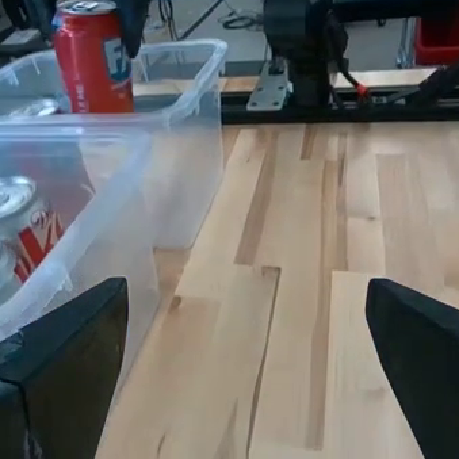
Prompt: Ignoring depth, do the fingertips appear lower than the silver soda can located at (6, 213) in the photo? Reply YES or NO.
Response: YES

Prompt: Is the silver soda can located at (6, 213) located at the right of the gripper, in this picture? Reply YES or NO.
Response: NO

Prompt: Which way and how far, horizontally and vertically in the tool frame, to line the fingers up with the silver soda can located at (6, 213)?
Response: left by 14.7 cm; down by 4.0 cm

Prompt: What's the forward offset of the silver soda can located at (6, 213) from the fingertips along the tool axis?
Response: about 17.9 cm

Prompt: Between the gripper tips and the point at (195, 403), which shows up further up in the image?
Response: the gripper tips

